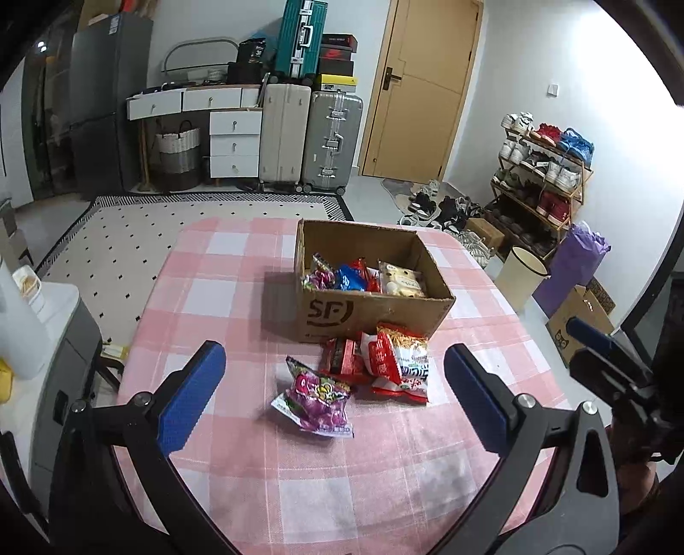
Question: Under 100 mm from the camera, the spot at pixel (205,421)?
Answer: No

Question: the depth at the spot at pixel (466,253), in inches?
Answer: 24.7 in

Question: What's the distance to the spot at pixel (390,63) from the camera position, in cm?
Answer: 168.8 cm

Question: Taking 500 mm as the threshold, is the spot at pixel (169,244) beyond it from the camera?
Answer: Yes

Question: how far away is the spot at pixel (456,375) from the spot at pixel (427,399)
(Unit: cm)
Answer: 24.8 cm

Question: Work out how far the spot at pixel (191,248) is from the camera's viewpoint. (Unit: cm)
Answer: 47.0 cm

